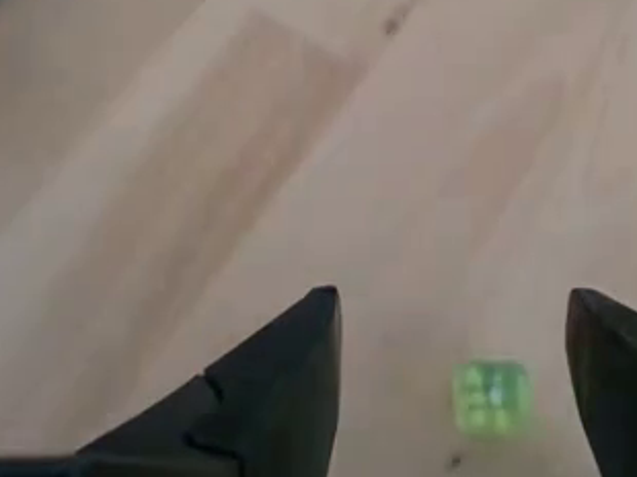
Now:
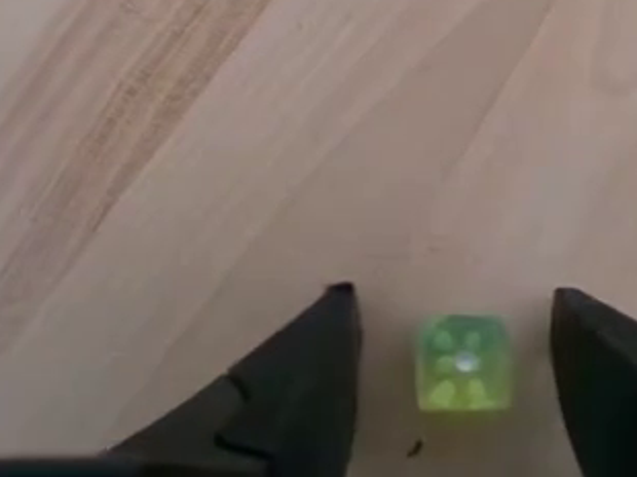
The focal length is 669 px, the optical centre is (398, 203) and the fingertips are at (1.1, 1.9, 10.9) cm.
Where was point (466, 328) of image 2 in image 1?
[493, 370]
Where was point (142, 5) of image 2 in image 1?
[237, 109]
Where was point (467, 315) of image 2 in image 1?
[494, 361]
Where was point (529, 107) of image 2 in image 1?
[540, 198]
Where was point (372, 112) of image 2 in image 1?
[420, 199]
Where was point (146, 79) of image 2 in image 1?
[243, 169]
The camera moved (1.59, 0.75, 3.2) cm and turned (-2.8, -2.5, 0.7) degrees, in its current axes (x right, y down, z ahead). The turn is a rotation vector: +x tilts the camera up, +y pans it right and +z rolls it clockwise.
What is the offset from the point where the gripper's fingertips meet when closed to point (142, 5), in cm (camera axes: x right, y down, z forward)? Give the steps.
In image 1: (237, 109)
Lens distortion: small
With the camera's turn undone = (237, 109) rotated by (2.8, 2.5, -0.7) degrees = (265, 78)
Shift in x = 265 - 142 = 123 px
Pixels from centre = 265 - 398 = -133 px
Depth = (focal length * move right - pixels from centre * move ahead) / shift = (669 * 1.59 - (-133) * 3.2) / 123 = (1063.71 - (-425.6)) / 123 = 1489.31 / 123 = 12.1 cm
Right of the camera = (x - centre x) * depth / focal length = (142 - 398) * 12.1 / 669 = -4.6 cm
Down from the camera = (y - centre y) * depth / focal length = (5 - 203) * 12.1 / 669 = -3.6 cm
Offset = (right, down, depth) - fingertips = (-4.6, -3.6, 12.1) - (1.1, 1.9, 10.9) = (-5.7, -5.5, 1.2) cm
Between the fingers? no
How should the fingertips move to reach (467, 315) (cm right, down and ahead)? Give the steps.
In image 1: (494, 361)
Lens distortion: small
With the camera's turn undone = (494, 361) rotated by (2.8, 2.5, -0.7) degrees = (525, 327)
Shift in x = 525 - 467 = 58 px
Pixels from centre = 525 - 398 = 127 px
Depth = (focal length * move right - pixels from centre * move ahead) / shift = (669 * 1.59 - 127 * 3.2) / 58 = (1063.71 - 406.4) / 58 = 657.31 / 58 = 11.3 cm
Right of the camera = (x - centre x) * depth / focal length = (467 - 398) * 11.3 / 669 = 1.2 cm
Down from the camera = (y - centre y) * depth / focal length = (315 - 203) * 11.3 / 669 = 1.9 cm
Offset = (right, down, depth) - fingertips = (1.2, 1.9, 11.3) - (1.1, 1.9, 10.9) = (0.1, 0.0, 0.4) cm
Between the fingers? yes
